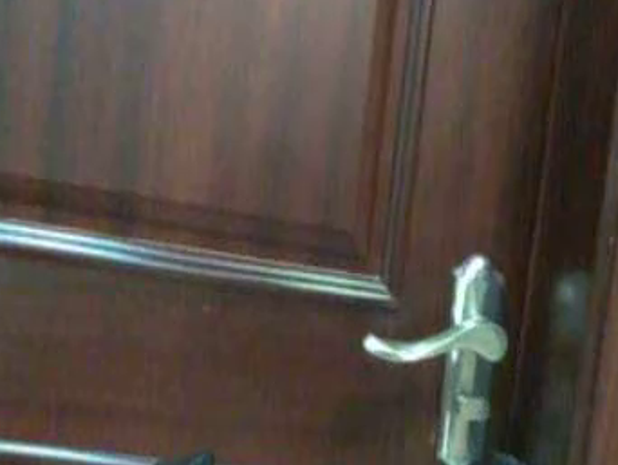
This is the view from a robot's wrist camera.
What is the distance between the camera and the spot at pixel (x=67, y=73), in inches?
19.1 in
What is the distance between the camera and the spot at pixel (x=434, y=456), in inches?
20.5 in
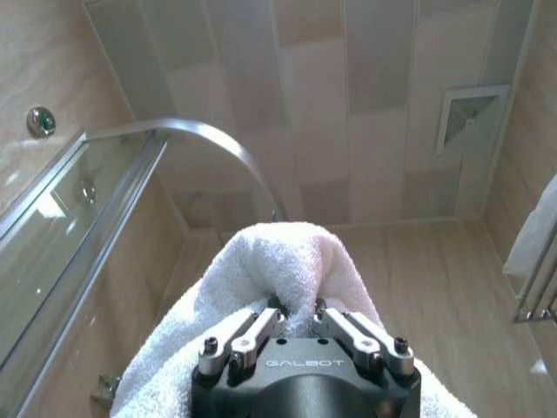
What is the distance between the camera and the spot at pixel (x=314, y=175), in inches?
68.4 in
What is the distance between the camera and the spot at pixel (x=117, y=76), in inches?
59.0 in
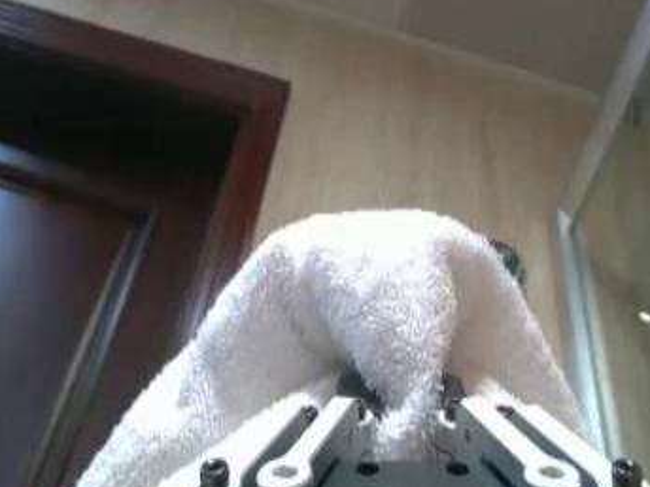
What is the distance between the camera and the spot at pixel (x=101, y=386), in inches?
36.9 in
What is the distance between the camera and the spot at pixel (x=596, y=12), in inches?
47.9 in
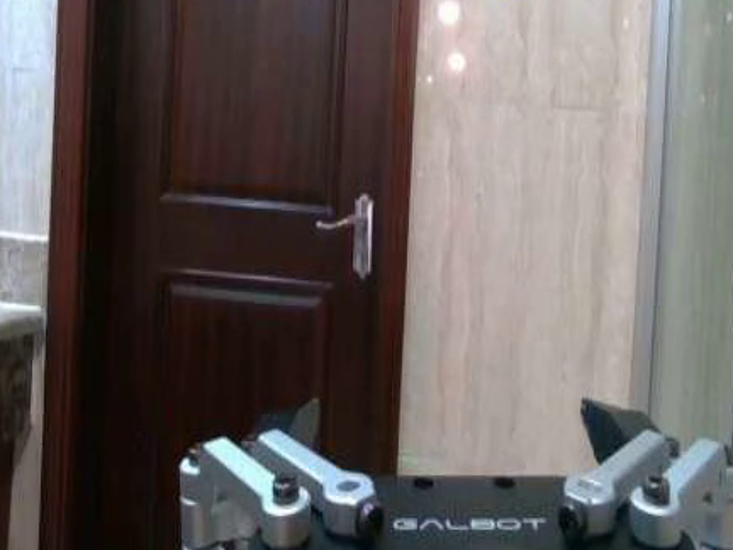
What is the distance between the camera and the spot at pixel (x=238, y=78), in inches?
54.2 in
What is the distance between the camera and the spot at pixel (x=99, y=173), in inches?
54.5 in
